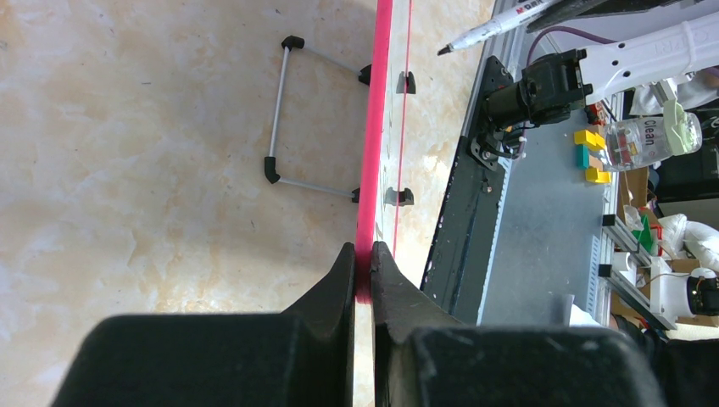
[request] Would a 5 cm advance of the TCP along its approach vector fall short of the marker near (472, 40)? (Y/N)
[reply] Y.
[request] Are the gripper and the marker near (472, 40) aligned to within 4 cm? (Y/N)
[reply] N.
